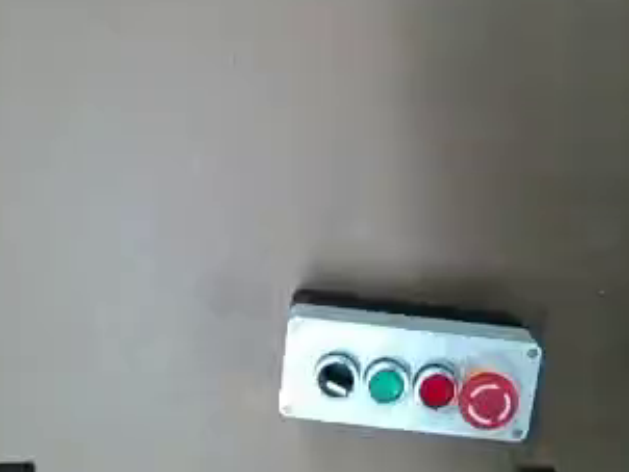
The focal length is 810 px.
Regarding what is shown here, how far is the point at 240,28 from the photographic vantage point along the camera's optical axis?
55.9 cm

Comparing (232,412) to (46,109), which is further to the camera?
(232,412)

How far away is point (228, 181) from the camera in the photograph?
22.91 inches

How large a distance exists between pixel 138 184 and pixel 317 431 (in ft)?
0.76

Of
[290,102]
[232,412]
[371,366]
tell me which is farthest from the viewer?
[232,412]

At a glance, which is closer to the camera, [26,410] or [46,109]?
[46,109]

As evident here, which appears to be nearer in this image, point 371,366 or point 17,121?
point 371,366

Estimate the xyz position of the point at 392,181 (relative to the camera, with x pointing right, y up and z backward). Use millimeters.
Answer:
(56, 39, -581)

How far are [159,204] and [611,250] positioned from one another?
1.088 ft

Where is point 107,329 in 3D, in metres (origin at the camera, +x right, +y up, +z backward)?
(-0.154, -0.069, -0.605)

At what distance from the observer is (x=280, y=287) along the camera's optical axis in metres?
0.60

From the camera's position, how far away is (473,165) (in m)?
0.58

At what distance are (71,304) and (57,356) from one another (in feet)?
0.14

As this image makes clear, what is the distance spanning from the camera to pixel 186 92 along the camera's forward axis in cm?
56.9

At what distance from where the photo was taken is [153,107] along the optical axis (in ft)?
1.87

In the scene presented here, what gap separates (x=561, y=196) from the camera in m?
0.58

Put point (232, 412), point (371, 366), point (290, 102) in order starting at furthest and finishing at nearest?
1. point (232, 412)
2. point (290, 102)
3. point (371, 366)

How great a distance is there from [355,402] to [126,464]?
20.6 centimetres

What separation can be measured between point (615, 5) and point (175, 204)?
340 mm

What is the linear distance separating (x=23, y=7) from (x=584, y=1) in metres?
0.39

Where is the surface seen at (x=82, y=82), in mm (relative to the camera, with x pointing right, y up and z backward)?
(-163, 109, -567)

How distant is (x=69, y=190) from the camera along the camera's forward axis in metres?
0.58

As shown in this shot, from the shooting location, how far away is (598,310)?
600mm
